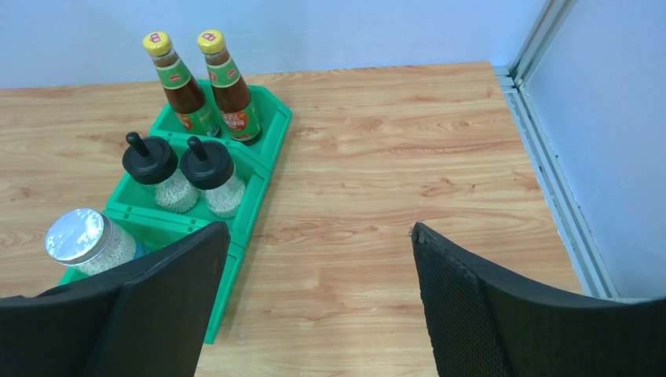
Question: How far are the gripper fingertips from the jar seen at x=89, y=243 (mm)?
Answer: 293

